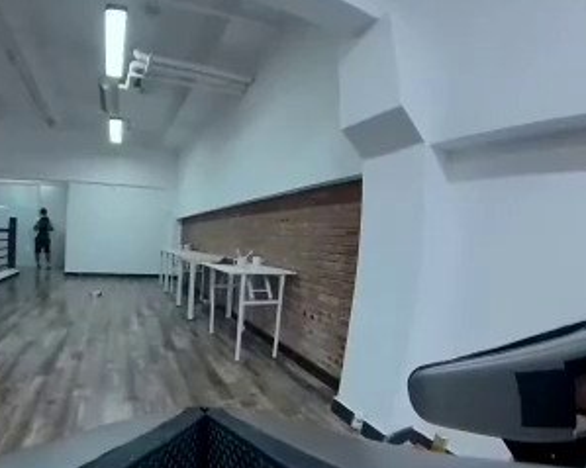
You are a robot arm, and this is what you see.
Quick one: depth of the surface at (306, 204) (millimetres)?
2480 mm
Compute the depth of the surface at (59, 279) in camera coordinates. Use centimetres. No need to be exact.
446 cm
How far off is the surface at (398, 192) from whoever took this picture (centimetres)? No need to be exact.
150 cm
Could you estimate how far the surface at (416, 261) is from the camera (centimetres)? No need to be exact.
139 cm
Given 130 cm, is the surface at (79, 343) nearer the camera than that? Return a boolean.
false
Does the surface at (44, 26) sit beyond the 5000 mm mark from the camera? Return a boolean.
false
